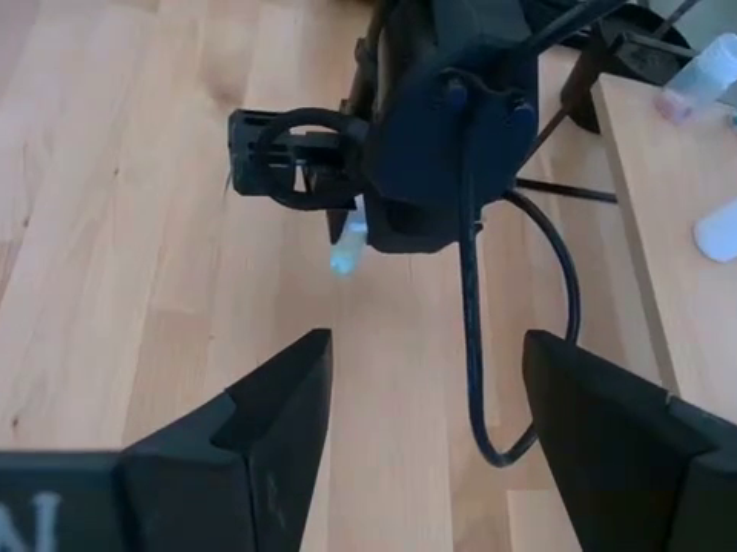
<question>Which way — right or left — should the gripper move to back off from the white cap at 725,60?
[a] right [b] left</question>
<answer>b</answer>
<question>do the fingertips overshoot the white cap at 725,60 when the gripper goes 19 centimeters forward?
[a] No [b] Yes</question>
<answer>a</answer>
